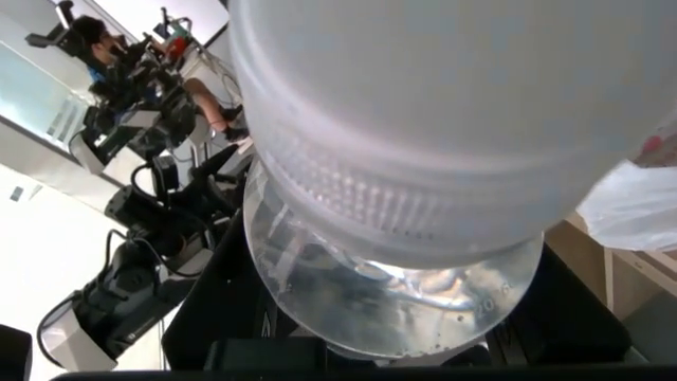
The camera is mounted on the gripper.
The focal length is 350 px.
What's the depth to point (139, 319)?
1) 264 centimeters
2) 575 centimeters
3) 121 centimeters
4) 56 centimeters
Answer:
4
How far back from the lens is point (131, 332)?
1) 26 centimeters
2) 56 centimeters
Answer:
2
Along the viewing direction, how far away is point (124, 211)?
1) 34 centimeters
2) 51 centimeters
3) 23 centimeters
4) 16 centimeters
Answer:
2
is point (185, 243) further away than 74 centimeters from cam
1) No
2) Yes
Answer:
1
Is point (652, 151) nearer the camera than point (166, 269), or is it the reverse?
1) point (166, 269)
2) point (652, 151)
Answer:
2
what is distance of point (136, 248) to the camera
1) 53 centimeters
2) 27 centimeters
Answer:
1
